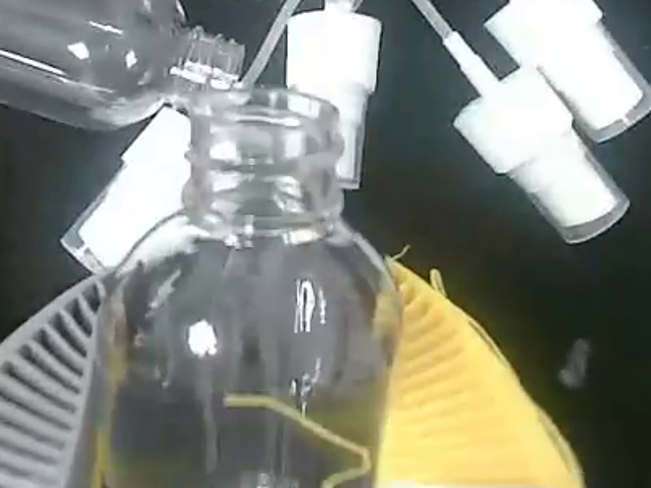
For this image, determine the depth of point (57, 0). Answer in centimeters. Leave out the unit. 16.3
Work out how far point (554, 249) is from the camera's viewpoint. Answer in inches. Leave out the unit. 7.9
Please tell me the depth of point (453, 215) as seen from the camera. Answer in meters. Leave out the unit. 0.200
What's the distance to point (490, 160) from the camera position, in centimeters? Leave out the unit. 19.5
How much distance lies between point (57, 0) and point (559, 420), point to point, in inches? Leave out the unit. 6.3
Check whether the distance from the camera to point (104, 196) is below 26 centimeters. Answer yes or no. yes
